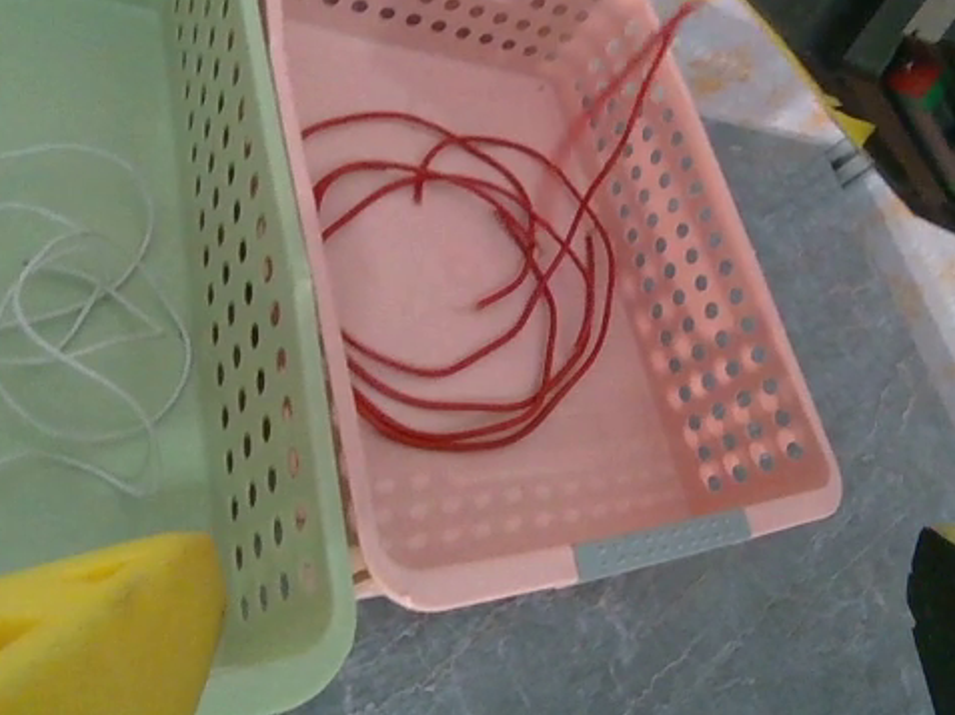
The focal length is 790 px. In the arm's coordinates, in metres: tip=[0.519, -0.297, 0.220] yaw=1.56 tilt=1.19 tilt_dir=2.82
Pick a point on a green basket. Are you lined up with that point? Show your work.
Green basket: pixel (265, 295)
Where the gripper would land if lowered vertically: (251, 695)
Error right in the image ≈ -0.015 m
Error up in the image ≈ 0.109 m
Image right, in the arm's axes = (cos(yaw), sin(yaw)) = (cos(1.56), sin(1.56)) = (0.011, 1.000)
Image up, in the arm's axes = (-sin(yaw), cos(yaw)) = (-1.000, 0.011)
Move = error right × image right + error up × image up = -0.015 × (0.011, 1.000) + 0.109 × (-1.000, 0.011) = (-0.109, -0.014) m
New position = tip + move = (0.519, -0.297) + (-0.109, -0.014) = (0.410, -0.311) m
Length of the move = √((-0.109)² + (-0.014)²) = 0.110 m
Lined up (within 0.02 m)? 0.110 ≥ 0.02, so no
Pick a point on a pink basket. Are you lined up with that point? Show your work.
Pink basket: pixel (683, 539)
Where the gripper would land if lowered vertically: (251, 695)
Error right in the image ≈ 0.128 m
Error up in the image ≈ 0.057 m
Image right, in the arm's axes = (cos(yaw), sin(yaw)) = (cos(1.56), sin(1.56)) = (0.011, 1.000)
Image up, in the arm's axes = (-sin(yaw), cos(yaw)) = (-1.000, 0.011)
Move = error right × image right + error up × image up = 0.128 × (0.011, 1.000) + 0.057 × (-1.000, 0.011) = (-0.056, 0.129) m
New position = tip + move = (0.519, -0.297) + (-0.056, 0.129) = (0.463, -0.168) m
Length of the move = √((-0.056)² + 0.129²) = 0.141 m
Lined up (within 0.02 m)? 0.141 ≥ 0.02, so no
